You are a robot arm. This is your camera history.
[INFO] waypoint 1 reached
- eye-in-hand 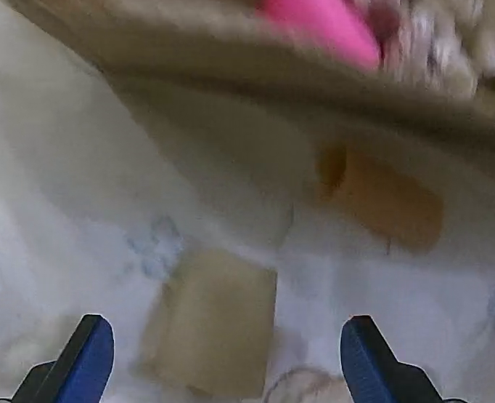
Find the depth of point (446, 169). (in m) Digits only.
0.157

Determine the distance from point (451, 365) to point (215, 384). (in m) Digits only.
0.095

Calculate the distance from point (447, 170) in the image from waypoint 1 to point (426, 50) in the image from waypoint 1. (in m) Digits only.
0.047

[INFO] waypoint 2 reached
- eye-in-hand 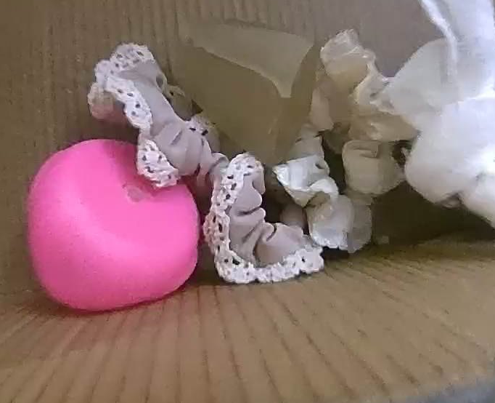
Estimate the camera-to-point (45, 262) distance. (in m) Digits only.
0.092

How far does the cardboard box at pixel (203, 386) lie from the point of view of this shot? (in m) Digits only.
0.056

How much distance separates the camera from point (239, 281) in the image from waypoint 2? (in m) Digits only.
0.110

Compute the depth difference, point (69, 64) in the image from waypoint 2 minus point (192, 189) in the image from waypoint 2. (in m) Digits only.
0.023

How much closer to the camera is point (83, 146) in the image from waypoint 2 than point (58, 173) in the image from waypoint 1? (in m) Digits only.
0.024

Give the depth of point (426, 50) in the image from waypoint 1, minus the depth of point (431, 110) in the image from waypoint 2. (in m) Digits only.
0.034

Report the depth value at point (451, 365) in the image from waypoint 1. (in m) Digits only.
0.158

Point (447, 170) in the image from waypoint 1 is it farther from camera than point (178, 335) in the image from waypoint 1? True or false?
True.

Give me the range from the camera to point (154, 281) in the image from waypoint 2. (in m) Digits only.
0.099

